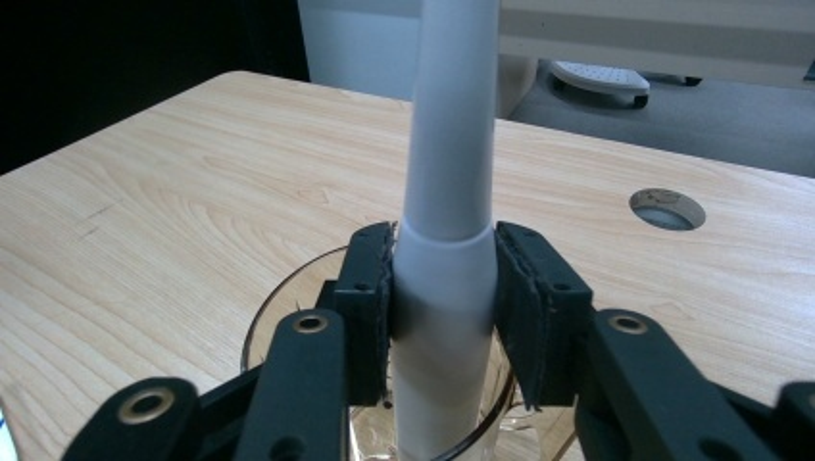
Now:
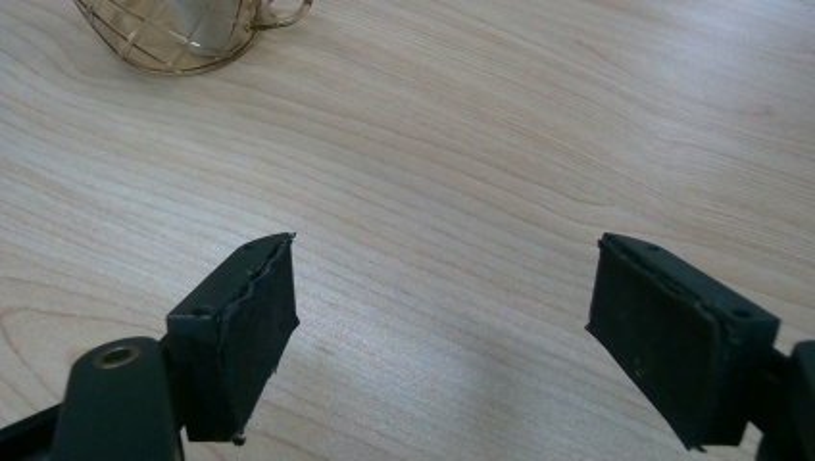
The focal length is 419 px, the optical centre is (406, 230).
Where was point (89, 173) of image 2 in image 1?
out of view
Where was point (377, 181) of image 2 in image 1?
out of view
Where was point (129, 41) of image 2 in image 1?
out of view
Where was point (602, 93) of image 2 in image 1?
out of view
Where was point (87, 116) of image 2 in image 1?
out of view
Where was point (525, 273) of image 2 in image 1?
out of view
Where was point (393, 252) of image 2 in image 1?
out of view
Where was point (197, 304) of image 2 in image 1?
on the gripper
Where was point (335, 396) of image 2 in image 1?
out of view
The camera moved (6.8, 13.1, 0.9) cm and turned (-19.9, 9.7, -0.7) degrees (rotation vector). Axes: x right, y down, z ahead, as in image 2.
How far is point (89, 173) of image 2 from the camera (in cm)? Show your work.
In image 1: out of view, so can't triangulate
Depth ≈ 15.5 cm
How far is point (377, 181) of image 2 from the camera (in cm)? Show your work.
In image 1: out of view, so can't triangulate
Depth ≈ 16.3 cm
